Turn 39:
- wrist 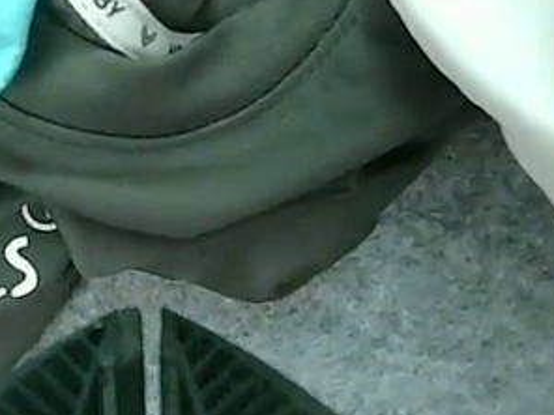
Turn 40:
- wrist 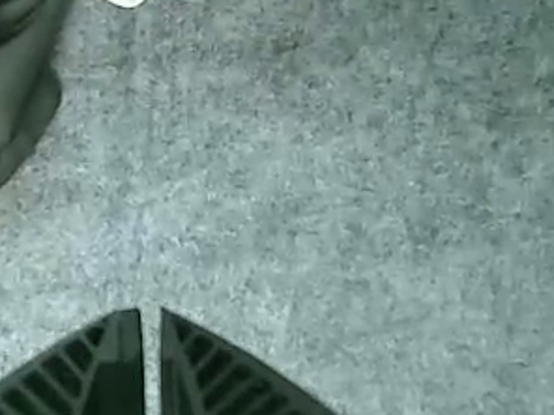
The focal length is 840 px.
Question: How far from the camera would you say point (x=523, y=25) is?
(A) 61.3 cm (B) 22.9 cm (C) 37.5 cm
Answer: (B) 22.9 cm

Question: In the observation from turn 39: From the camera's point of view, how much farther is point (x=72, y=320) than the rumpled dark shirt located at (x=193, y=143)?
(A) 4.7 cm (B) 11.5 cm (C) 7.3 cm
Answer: (A) 4.7 cm

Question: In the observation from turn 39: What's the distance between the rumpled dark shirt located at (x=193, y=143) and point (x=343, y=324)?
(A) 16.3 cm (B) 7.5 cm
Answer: (B) 7.5 cm

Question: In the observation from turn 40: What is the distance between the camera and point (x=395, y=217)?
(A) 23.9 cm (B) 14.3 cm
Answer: (A) 23.9 cm

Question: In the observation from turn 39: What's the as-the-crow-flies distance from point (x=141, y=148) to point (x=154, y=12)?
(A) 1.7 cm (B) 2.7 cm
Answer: (B) 2.7 cm

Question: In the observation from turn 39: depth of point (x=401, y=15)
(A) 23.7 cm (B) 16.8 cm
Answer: (B) 16.8 cm

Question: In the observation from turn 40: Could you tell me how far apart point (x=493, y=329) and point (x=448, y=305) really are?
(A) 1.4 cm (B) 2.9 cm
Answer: (A) 1.4 cm

